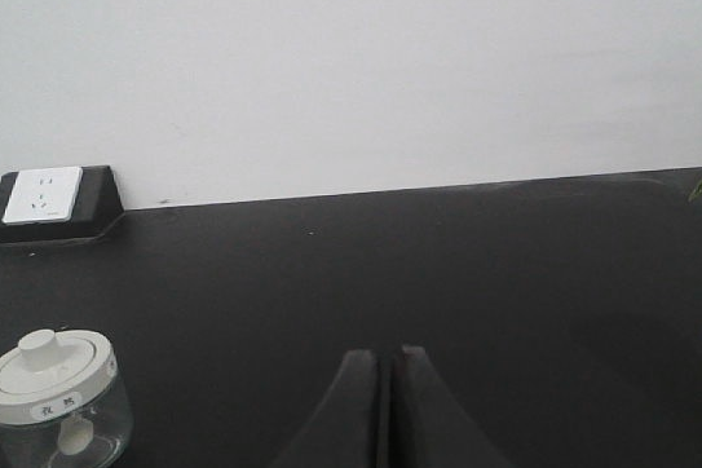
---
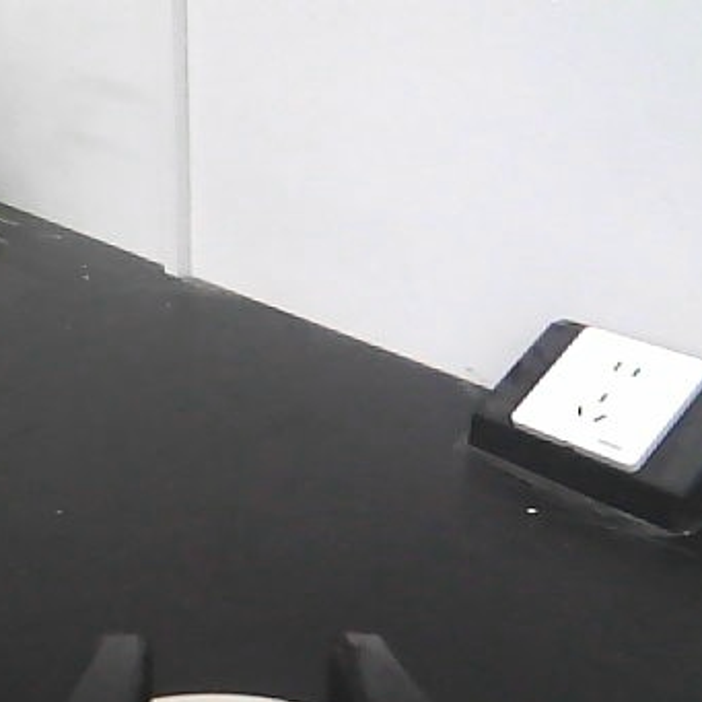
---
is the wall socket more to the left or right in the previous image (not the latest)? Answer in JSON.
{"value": "left"}

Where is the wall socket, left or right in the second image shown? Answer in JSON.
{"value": "right"}

